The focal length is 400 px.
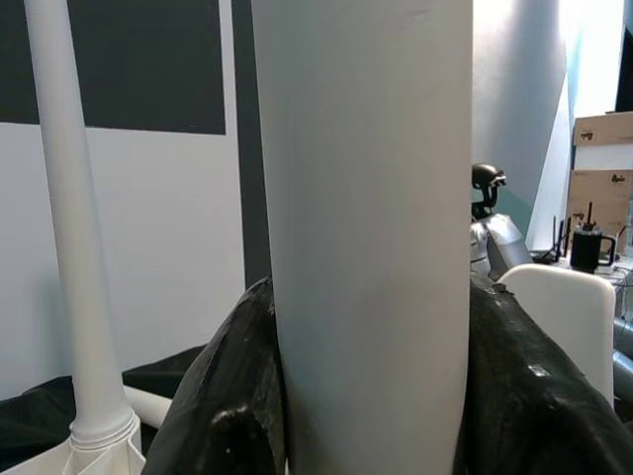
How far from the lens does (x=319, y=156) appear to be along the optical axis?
0.186 feet

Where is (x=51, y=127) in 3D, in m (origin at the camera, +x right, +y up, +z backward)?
(-0.212, 0.087, -0.316)

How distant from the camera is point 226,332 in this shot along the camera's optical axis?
0.065 metres

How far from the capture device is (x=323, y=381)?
0.062m

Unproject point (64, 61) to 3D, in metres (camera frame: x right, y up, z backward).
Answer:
(-0.194, 0.133, -0.303)

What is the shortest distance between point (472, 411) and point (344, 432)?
0.064 feet

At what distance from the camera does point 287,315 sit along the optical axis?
64mm

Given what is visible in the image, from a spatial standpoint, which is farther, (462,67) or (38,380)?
(38,380)

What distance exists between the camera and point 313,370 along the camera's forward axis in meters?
0.062

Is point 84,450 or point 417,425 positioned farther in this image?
point 84,450

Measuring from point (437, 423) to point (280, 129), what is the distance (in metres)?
0.051

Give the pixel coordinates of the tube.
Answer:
[366,237]

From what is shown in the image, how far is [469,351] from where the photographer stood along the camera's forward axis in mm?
64

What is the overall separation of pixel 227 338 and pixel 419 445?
34mm

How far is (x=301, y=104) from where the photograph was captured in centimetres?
5.7

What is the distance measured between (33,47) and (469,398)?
0.364 meters

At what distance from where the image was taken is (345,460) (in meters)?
0.063

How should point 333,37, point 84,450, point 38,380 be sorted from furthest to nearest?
point 38,380, point 84,450, point 333,37
